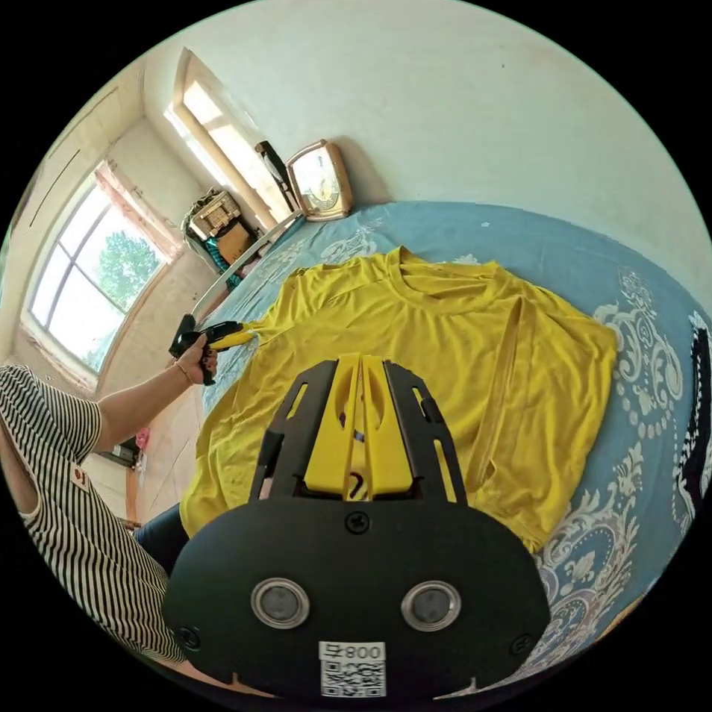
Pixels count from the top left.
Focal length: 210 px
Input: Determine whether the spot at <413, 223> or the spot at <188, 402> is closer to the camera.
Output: spot at <413, 223>
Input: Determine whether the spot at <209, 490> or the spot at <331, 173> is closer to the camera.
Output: spot at <209, 490>
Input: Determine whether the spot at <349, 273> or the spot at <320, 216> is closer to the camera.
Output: spot at <349, 273>
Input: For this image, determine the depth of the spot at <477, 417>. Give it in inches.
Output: 10.6
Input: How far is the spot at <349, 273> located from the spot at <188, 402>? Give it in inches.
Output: 109.7
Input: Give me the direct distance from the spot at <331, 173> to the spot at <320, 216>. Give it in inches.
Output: 12.1
